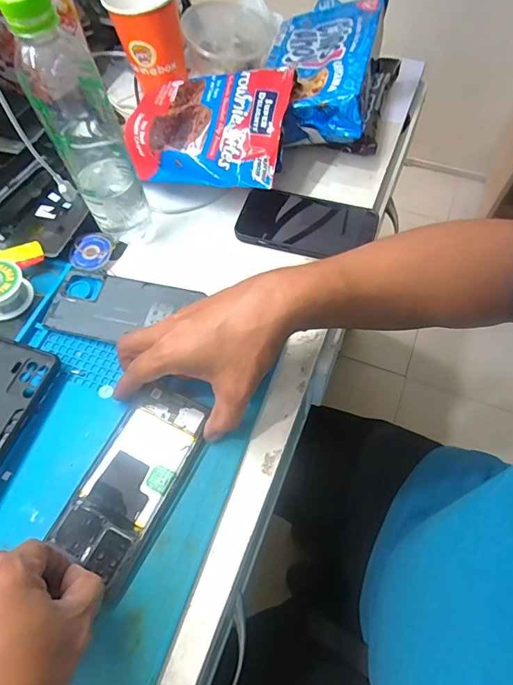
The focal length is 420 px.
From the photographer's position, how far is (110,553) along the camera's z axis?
0.32 meters

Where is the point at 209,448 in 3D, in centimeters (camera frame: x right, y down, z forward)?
(-3.9, 9.0, 35.8)

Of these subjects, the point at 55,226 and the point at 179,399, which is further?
the point at 55,226

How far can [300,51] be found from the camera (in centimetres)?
51.8

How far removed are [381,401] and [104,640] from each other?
0.97 metres

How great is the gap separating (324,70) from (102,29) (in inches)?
15.12

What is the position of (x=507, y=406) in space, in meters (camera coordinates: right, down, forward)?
(0.668, 0.169, 1.090)

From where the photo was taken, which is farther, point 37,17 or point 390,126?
point 390,126

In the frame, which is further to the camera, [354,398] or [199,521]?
[354,398]

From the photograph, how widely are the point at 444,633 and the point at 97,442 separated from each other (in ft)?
0.99

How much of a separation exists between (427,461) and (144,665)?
1.196 ft

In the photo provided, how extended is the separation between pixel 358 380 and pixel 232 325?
0.91m

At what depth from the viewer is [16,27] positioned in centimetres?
28.6

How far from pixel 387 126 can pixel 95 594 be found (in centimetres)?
57.0

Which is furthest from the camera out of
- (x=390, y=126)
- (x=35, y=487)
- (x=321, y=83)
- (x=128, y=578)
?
(x=390, y=126)

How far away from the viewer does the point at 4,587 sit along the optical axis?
22.7cm

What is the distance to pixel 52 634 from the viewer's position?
9.10 inches

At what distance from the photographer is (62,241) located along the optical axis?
1.484 feet

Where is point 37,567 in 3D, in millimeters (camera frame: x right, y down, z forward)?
(-131, 134, 255)

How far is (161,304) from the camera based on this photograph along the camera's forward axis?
16.49 inches

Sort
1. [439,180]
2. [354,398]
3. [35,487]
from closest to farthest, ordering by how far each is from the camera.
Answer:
[35,487] < [354,398] < [439,180]

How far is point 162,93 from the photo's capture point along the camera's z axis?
509 millimetres

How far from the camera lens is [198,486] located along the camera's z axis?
345mm
